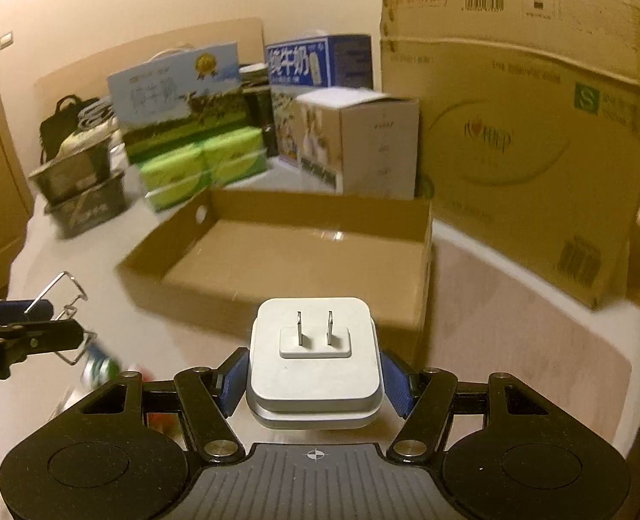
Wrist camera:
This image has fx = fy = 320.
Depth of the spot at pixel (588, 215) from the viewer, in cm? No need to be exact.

26

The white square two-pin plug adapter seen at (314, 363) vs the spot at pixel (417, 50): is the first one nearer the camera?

Yes.

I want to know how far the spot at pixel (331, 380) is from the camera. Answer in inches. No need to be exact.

4

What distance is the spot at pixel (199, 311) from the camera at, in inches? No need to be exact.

12

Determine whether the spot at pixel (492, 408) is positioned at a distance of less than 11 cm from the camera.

Yes.

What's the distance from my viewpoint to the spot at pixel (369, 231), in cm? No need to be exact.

44

